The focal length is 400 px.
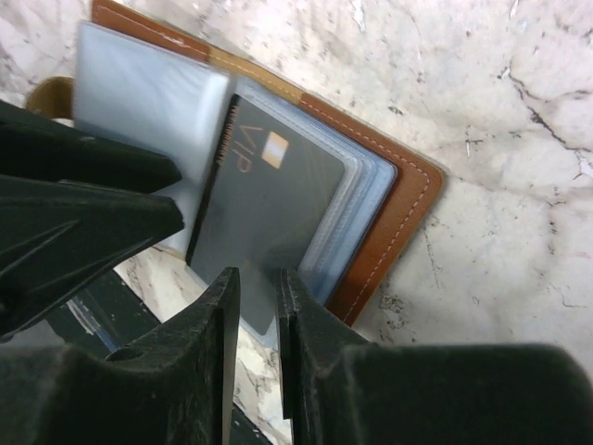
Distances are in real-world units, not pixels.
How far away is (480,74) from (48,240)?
14.6 centimetres

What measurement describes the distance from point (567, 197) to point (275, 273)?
97 mm

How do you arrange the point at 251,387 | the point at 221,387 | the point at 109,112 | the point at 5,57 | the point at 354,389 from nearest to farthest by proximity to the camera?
the point at 354,389 → the point at 221,387 → the point at 109,112 → the point at 251,387 → the point at 5,57

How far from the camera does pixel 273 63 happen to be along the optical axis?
15.0 centimetres

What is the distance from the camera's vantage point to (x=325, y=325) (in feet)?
0.292

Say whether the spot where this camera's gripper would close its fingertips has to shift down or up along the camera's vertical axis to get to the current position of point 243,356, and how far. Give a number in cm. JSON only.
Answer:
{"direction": "down", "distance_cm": 4.9}

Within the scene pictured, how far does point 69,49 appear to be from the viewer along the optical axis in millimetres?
226

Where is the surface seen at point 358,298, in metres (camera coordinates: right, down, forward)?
(0.022, 0.028, 0.147)

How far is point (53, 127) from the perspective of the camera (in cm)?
14.9

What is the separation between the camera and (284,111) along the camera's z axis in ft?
0.462

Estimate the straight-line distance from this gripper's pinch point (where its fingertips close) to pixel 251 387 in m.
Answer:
0.089

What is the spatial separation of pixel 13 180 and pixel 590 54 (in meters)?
0.165

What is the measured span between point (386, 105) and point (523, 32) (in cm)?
4.0

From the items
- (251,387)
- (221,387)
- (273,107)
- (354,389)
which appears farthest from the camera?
(251,387)

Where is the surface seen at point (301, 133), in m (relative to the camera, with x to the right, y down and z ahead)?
(0.002, -0.030, 0.137)

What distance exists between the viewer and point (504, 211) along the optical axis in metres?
0.118

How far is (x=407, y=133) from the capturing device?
12.9 cm

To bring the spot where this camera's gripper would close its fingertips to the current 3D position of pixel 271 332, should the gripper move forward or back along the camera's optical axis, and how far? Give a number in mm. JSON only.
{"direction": "forward", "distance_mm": 21}

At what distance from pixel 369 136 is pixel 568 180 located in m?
0.057

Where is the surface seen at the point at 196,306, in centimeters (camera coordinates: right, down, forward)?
(-2.6, 2.2, 10.2)

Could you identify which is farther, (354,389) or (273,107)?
(273,107)

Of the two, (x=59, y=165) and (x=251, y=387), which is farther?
(x=251, y=387)

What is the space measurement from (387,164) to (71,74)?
20.5cm

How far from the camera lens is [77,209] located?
0.430ft

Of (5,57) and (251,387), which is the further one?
(5,57)

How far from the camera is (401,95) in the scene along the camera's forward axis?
12.7cm

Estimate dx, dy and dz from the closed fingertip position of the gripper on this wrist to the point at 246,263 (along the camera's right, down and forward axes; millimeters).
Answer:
(-7, -2, 16)
